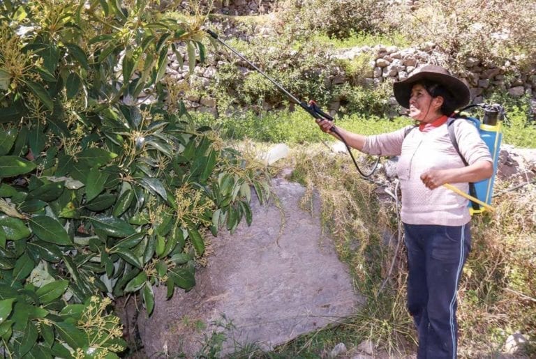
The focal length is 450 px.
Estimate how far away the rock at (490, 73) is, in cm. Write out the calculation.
Opposite edges: (480, 75), (500, 71)
Physical size ≈ 34.2 cm
Size in pixels = √((500 - 480)² + (75 - 71)²) = 20 px
Depth = focal length × physical size / size in pixels = 450 × 34.2 / 20 = 769.5 cm
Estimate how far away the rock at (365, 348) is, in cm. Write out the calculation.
Opposite edges: (357, 347), (374, 347)
Physical size ≈ 11.1 cm
Size in pixels = 374 - 357 = 17 px
Depth = focal length × physical size / size in pixels = 450 × 11.1 / 17 = 293.8 cm
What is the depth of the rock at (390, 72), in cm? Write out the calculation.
Opposite edges: (383, 71), (398, 71)
Physical size ≈ 24.0 cm
Size in pixels = 398 - 383 = 15 px
Depth = focal length × physical size / size in pixels = 450 × 24.0 / 15 = 720.0 cm
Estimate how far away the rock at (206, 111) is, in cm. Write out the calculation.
Opposite edges: (197, 108), (219, 114)
Physical size ≈ 35.1 cm
Size in pixels = √((219 - 197)² + (114 - 108)²) = 23 px
Depth = focal length × physical size / size in pixels = 450 × 35.1 / 23 = 686.7 cm
